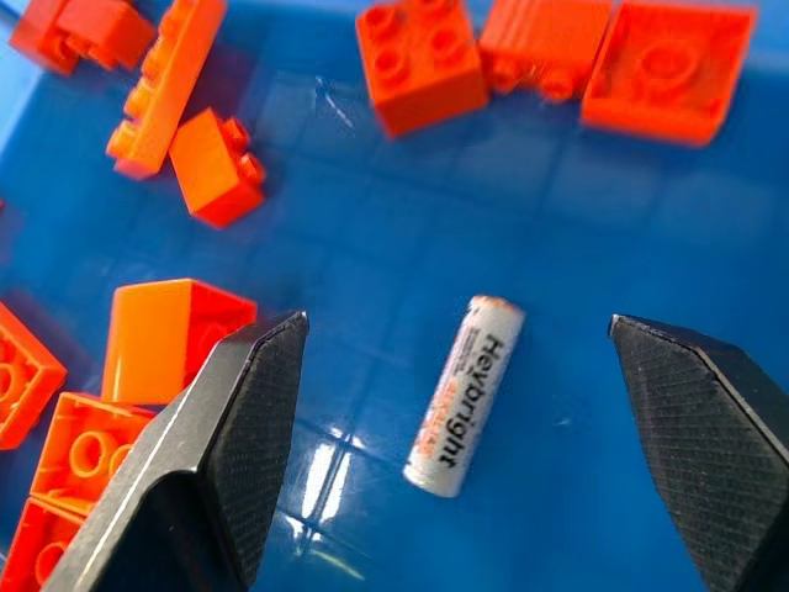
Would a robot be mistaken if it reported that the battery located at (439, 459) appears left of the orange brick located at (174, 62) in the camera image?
yes
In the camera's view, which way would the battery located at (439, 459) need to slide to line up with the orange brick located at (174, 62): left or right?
left
